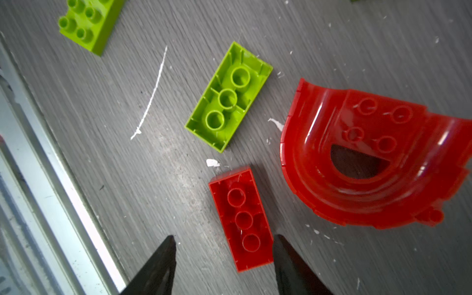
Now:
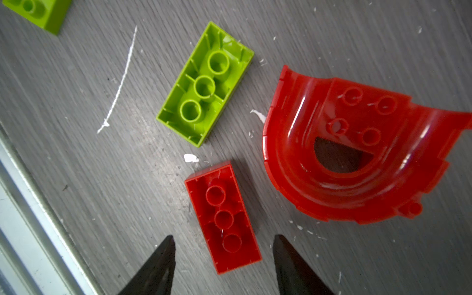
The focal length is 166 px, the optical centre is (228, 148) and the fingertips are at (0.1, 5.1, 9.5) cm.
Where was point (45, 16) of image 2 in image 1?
[92, 41]
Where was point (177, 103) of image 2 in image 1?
[202, 113]
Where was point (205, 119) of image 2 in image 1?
[227, 127]
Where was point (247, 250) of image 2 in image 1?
[266, 250]
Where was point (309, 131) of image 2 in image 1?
[326, 138]
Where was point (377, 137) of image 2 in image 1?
[393, 145]
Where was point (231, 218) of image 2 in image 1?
[251, 219]
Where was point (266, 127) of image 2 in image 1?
[284, 134]
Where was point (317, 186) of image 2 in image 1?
[333, 191]
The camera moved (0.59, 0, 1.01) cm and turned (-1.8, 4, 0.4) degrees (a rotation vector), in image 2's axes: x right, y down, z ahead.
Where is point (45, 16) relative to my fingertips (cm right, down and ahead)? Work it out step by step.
In image 1: (92, 41)
Lens distortion: small
With the camera's turn undone = (92, 41) rotated by (1.8, -4, -0.4) degrees = (67, 27)
Parallax in x = 67 - 45 = 22 px
Pixels from centre = 67 - 228 = -161 px
Depth = (focal length × move right - pixels from centre × move ahead) / parallax = (166 × 0.59 - (-161) × 1.01) / 22 = (97.94 - (-162.61)) / 22 = 260.55 / 22 = 11.8 cm
Right of the camera ≈ -13.1 cm
Down from the camera ≈ -8.8 cm
Offset = (right, down, depth) - fingertips = (-13.1, -8.8, 11.8) - (0.1, 5.1, 9.5) = (-13.2, -13.9, 2.3) cm
Between the fingers? no
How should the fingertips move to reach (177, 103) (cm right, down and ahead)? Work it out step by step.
In image 1: (202, 113)
Lens distortion: small
With the camera's turn undone = (202, 113) rotated by (1.8, -4, -0.4) degrees = (189, 107)
Parallax in x = 189 - 177 = 12 px
Pixels from centre = 189 - 228 = -39 px
Depth = (focal length × move right - pixels from centre × move ahead) / parallax = (166 × 0.59 - (-39) × 1.01) / 12 = (97.94 - (-39.39)) / 12 = 137.33 / 12 = 11.4 cm
Right of the camera ≈ -3.5 cm
Down from the camera ≈ -2.9 cm
Offset = (right, down, depth) - fingertips = (-3.5, -2.9, 11.4) - (0.1, 5.1, 9.5) = (-3.6, -8.0, 1.9) cm
Between the fingers? no
